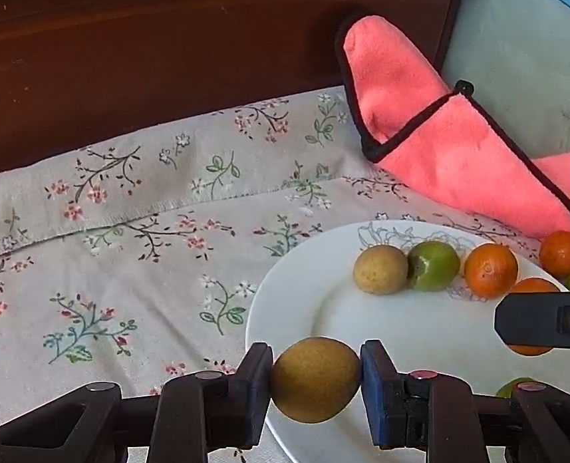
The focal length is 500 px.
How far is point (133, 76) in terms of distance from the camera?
293mm

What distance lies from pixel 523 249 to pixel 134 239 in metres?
0.26

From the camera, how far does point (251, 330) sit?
0.22 m

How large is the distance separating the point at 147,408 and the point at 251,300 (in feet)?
0.52

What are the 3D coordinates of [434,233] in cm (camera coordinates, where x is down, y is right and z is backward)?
(0.1, 9.3, -30.0)

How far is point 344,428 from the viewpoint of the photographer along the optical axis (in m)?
0.19

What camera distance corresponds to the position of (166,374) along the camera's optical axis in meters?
0.22

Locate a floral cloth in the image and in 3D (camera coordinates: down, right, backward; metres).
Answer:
(21, 254), at (0.013, -0.157, -0.267)

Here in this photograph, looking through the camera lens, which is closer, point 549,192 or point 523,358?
point 523,358

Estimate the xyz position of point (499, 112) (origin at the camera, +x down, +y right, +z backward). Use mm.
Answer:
(-107, 189, -403)

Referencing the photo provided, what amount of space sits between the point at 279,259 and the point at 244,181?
0.235ft

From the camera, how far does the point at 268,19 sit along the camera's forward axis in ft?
1.03

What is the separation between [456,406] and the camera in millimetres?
89

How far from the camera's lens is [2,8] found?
0.728ft

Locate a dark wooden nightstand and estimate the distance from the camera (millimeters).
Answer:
(161, 41), 287 millimeters

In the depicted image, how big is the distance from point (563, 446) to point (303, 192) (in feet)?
0.93

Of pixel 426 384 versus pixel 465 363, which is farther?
pixel 465 363

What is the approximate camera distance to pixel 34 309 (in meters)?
0.24
